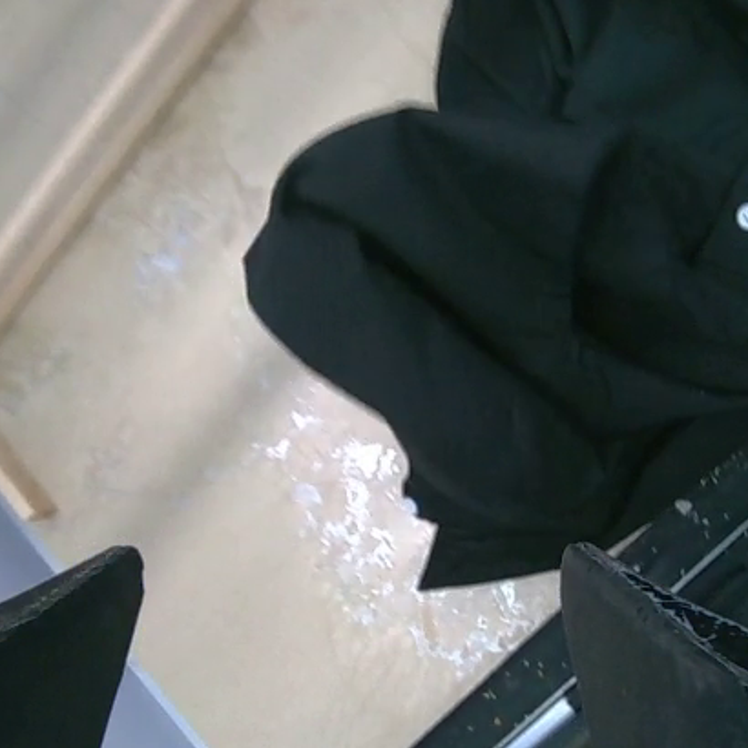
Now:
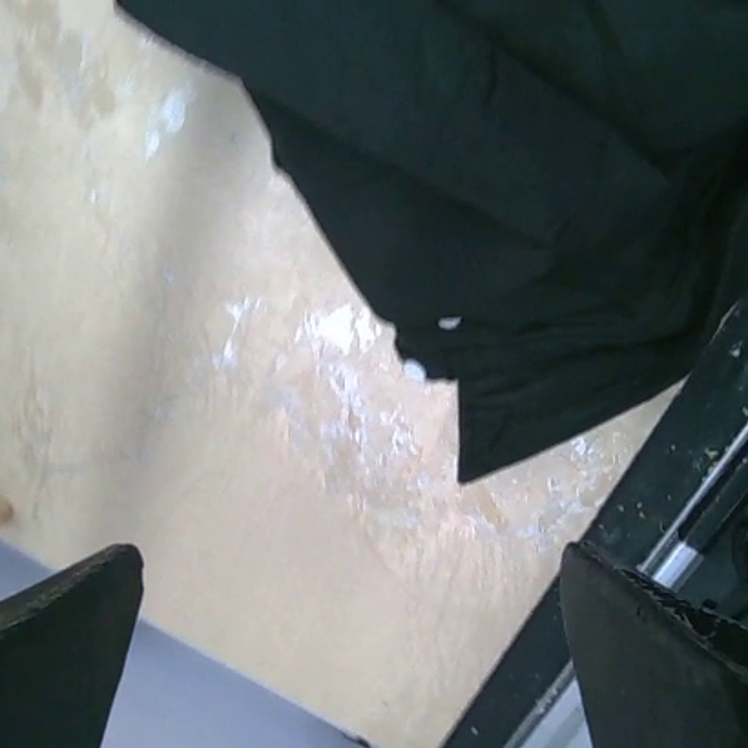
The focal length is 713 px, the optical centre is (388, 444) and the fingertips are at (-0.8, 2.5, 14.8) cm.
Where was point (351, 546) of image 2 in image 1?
[313, 626]
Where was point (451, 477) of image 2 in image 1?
[410, 591]
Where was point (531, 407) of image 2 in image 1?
[485, 556]
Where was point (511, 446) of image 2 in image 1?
[464, 575]
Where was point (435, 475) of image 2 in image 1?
[398, 587]
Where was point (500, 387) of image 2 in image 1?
[466, 537]
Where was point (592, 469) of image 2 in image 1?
[513, 620]
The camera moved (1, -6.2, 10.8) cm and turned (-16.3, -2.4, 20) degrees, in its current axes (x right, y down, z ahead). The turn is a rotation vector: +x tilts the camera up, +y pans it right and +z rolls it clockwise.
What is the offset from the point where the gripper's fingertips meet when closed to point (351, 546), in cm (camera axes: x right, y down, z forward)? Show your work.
Match in image 1: (313, 626)
Lens distortion: small
Without the rotation = (313, 626) rotated by (16.3, 2.4, -20) degrees = (375, 432)
Shift in y = 432 - 546 = -114 px
Pixels from centre = 432 - 444 = -12 px
Depth = (focal length × move down - pixels from centre × move ahead) / shift = (713 × (-6.2) - (-12) × 10.8) / (-114) = (-4420.6 - (-129.6)) / (-114) = -4291 / (-114) = 37.6 cm
Right of the camera = (x - centre x) × depth / focal length = (351 - 388) × 37.6 / 713 = -2.0 cm
Down from the camera = (y - centre y) × depth / focal length = (546 - 444) × 37.6 / 713 = 5.4 cm
From the fingertips = (right, down, depth) - fingertips = (-2.0, 5.4, 37.6) - (-0.8, 2.5, 14.8) = (-1.2, 2.9, 22.8) cm
Between the fingers? no
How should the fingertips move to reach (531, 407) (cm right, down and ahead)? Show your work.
Match in image 1: (485, 556)
Lens distortion: small
Without the rotation = (485, 556) rotated by (16.3, 2.4, -20) degrees = (513, 310)
Shift in y = 310 - 407 = -97 px
Pixels from centre = 310 - 444 = -134 px
Depth = (focal length × move down - pixels from centre × move ahead) / shift = (713 × (-6.2) - (-134) × 10.8) / (-97) = (-4420.6 - (-1447.2)) / (-97) = -2973.4 / (-97) = 30.7 cm
Right of the camera = (x - centre x) × depth / focal length = (531 - 388) × 30.7 / 713 = 6.2 cm
Down from the camera = (y - centre y) × depth / focal length = (407 - 444) × 30.7 / 713 = -1.6 cm
From the fingertips = (right, down, depth) - fingertips = (6.2, -1.6, 30.7) - (-0.8, 2.5, 14.8) = (7.0, -4.1, 15.9) cm
Between the fingers? no
